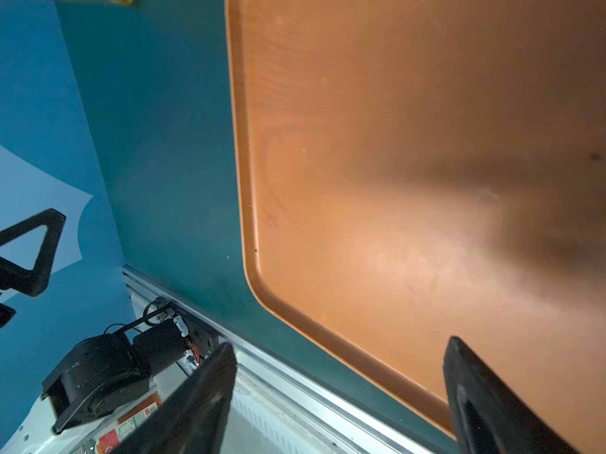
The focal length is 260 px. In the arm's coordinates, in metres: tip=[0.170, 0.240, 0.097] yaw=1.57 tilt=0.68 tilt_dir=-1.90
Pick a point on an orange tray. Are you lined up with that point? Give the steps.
Orange tray: at (466, 144)
Spot straight below the gripper: (411, 266)
Offset right in the image ≈ 0.022 m
Offset up in the image ≈ 0.068 m
Image right, in the arm's axes = (cos(yaw), sin(yaw)) = (cos(1.57), sin(1.57)) = (0.001, 1.000)
Image up, in the arm's axes = (-sin(yaw), cos(yaw)) = (-1.000, 0.001)
Move = offset right × image right + offset up × image up = 0.022 × (0.001, 1.000) + 0.068 × (-1.000, 0.001) = (-0.068, 0.022) m
Goal = tip + move = (0.170, 0.240) + (-0.068, 0.022) = (0.102, 0.262) m
Length of the move = √((-0.068)² + 0.022²) = 0.071 m
Lined up (within 0.02 m)? 0.071 ≥ 0.02, so no
